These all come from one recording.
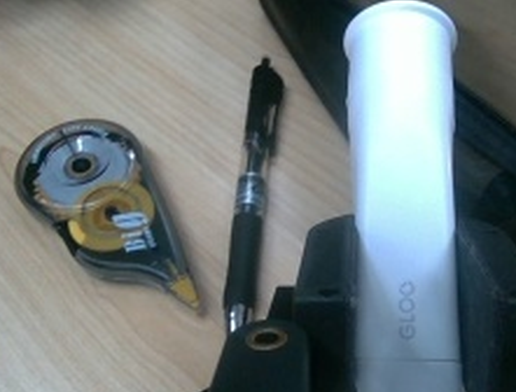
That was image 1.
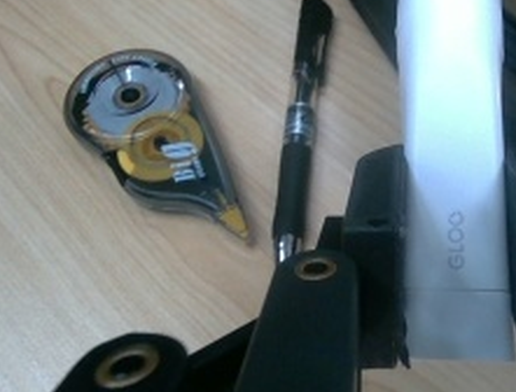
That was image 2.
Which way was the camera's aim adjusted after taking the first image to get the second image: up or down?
down
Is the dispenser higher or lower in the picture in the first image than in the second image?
lower
